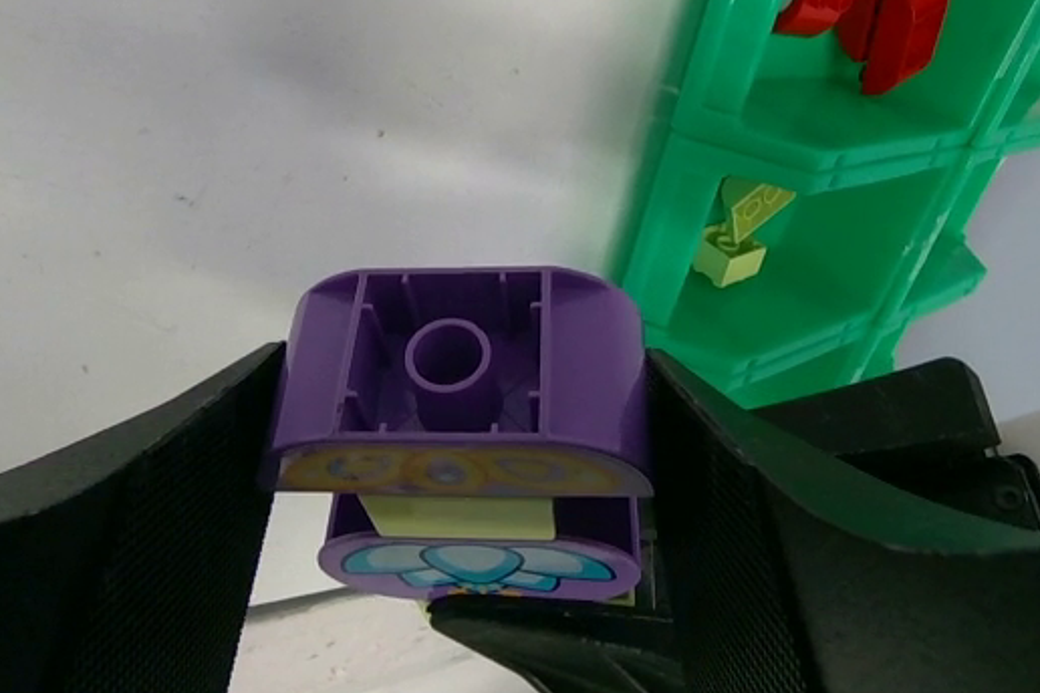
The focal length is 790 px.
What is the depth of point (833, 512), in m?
0.073
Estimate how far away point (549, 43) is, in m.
0.331
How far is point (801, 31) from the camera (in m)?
0.364
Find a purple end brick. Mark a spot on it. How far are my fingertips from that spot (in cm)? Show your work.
Where the fingertips would meet: pixel (461, 355), depth ≈ 14.9 cm
Purple end brick: pixel (430, 381), depth ≈ 13.1 cm
Forward = object depth − fingertip depth = 13.1 − 14.9 = -1.8 cm
Right of the fingertips ≈ -0.5 cm
Down from the fingertips ≈ 0.2 cm
Straight-line distance = √(forward² + right² + down²) = √((-1.8)² + (-0.5)² + 0.2²) = 1.9 cm
